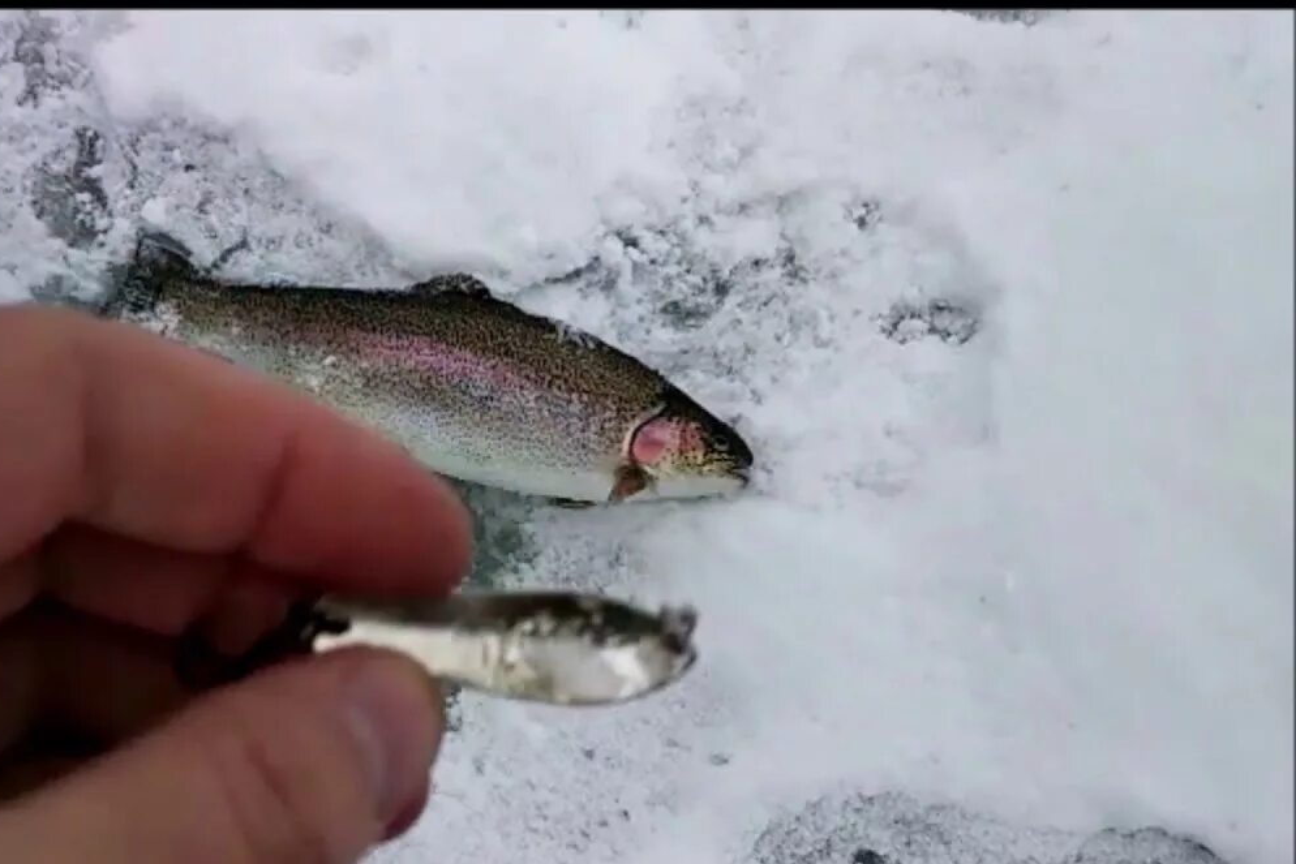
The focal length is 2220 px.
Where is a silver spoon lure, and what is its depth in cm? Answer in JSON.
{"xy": [505, 641], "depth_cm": 25.3}
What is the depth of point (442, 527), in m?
0.280
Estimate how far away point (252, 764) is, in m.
0.238
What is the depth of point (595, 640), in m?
0.251
